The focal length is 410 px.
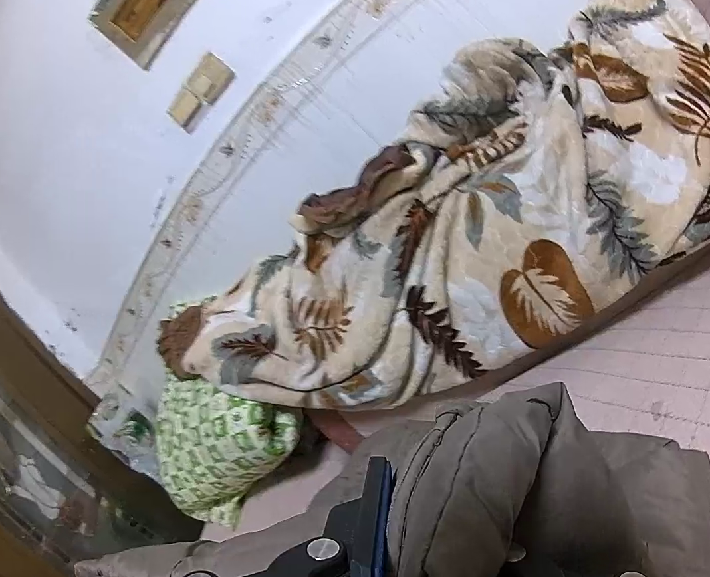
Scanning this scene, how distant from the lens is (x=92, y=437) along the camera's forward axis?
1.109m

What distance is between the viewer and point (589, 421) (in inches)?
13.38

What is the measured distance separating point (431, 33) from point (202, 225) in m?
0.631

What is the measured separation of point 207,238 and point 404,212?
546 millimetres

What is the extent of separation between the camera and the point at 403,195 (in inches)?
22.79

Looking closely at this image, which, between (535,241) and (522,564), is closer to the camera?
(522,564)

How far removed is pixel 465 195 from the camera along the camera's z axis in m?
0.511

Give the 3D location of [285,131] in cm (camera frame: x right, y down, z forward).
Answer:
(-14.3, -31.4, 76.9)

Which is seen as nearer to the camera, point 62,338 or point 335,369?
point 335,369

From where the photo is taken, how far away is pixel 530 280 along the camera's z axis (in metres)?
0.433

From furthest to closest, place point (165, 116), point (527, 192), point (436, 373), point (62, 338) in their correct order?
point (62, 338) > point (165, 116) > point (436, 373) > point (527, 192)

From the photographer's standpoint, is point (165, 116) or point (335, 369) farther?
point (165, 116)

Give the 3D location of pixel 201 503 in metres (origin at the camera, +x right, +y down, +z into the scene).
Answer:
(-0.368, 0.469, 0.796)

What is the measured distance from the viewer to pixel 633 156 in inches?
14.73

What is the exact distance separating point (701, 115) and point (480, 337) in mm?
396

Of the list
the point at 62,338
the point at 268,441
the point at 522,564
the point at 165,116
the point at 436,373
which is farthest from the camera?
the point at 62,338

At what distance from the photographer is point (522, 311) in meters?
0.445

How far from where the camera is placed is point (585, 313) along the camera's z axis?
40.1 cm

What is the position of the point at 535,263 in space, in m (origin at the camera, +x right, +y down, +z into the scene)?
(0.200, -0.033, 0.428)

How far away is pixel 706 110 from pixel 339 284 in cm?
56.2

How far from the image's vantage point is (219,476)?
2.280 feet

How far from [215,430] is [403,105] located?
0.659 m

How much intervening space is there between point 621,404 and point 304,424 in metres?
0.559
